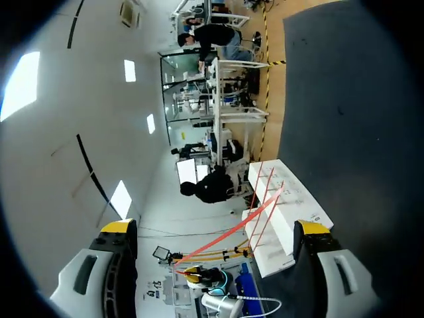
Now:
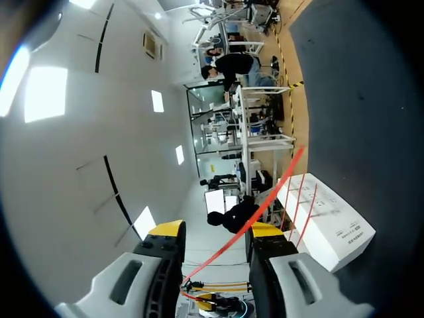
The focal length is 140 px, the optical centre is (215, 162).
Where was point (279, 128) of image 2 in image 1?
[253, 101]
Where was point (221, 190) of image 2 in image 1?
[192, 159]
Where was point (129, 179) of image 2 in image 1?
[102, 154]
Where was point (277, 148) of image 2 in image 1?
[250, 120]
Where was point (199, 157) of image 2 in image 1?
[169, 125]
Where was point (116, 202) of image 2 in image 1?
[92, 180]
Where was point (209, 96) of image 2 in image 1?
[183, 64]
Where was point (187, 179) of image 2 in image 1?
[158, 149]
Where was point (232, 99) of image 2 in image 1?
[207, 70]
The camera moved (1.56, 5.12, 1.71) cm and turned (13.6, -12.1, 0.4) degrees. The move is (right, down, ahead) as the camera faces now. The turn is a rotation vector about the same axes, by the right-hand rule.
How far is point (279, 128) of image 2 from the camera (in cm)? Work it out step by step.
Same point in image 1: (253, 101)
Lens distortion: too large to triangulate
Depth ≈ 221.4 cm
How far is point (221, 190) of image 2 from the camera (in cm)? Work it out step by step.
Same point in image 1: (192, 159)
Lens distortion: small
Corrected for the turn = (192, 159) rotated by (-13.6, 12.1, -0.4) degrees = (222, 193)
Disparity in y = 193 - 190 = 3 px, too small to triangulate
Depth ≈ 252.1 cm
